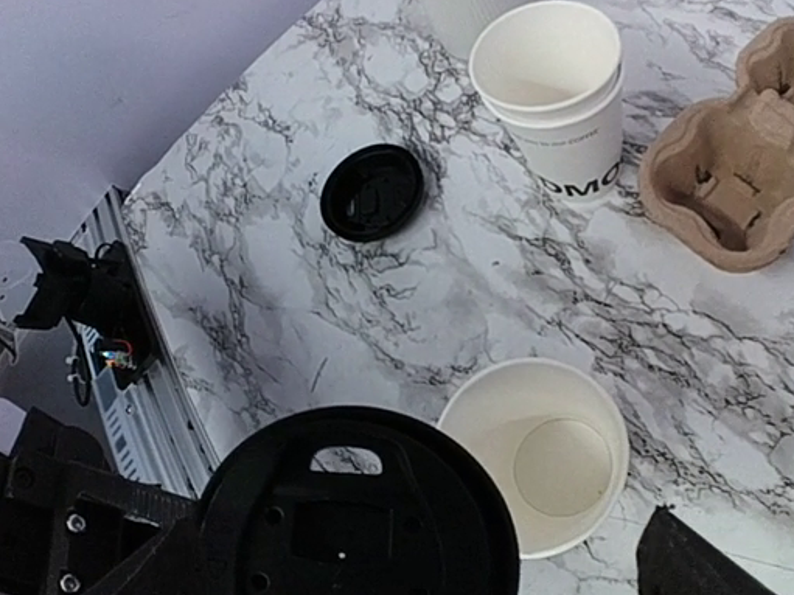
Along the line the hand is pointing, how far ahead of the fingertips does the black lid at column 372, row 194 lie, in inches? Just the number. 14.6
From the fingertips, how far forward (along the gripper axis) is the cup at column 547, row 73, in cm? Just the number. 29.8
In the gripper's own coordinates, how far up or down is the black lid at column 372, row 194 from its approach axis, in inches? 1.6 down
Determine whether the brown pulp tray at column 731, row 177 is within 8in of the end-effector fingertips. No
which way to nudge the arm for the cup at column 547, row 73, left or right right
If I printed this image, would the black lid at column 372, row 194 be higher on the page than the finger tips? Yes
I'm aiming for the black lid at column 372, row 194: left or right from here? left
